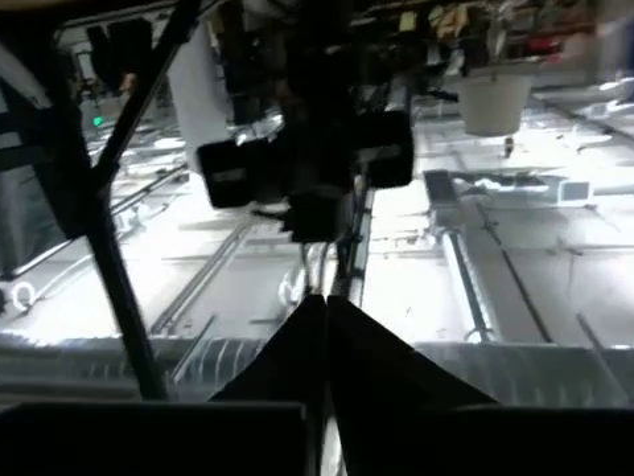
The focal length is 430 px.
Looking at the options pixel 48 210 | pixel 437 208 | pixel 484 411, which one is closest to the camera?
pixel 484 411

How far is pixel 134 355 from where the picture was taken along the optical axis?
0.713 m

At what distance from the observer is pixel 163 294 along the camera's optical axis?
4.128 m

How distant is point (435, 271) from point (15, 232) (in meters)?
3.040

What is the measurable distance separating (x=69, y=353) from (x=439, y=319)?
3.135 m

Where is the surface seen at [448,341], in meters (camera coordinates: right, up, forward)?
(0.887, -0.706, 2.952)

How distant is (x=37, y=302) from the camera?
13.906 ft

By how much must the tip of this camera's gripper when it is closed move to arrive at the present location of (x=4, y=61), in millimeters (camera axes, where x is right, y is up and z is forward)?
(-387, 237, 389)

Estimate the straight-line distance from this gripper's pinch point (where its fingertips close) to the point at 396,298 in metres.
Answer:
3.395

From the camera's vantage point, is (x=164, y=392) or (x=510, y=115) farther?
(x=510, y=115)

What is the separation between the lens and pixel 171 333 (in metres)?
3.752

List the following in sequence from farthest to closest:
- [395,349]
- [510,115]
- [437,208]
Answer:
[437,208] > [510,115] > [395,349]

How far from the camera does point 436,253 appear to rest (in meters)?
3.809

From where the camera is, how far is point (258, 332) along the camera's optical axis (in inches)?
147.02

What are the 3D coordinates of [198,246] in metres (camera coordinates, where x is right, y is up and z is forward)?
(-1.319, -0.097, 4.685)

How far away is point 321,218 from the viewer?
41.0 cm

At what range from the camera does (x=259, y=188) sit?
0.392m

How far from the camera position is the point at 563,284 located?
335.7 cm

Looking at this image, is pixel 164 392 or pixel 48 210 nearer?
pixel 164 392

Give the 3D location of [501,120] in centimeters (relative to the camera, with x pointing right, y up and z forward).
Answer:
(76.1, 48.4, 181.9)

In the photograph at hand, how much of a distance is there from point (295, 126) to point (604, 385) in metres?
3.039

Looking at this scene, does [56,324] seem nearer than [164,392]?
No

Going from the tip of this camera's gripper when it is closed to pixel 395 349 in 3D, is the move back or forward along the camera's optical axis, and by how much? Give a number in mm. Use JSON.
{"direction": "back", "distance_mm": 36}

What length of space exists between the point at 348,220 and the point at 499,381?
269.5cm

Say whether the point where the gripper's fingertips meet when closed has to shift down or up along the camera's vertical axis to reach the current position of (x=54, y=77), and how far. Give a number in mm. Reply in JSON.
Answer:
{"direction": "up", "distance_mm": 237}

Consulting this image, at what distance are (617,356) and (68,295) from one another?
15.447ft

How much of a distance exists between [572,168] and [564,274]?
5.231 ft
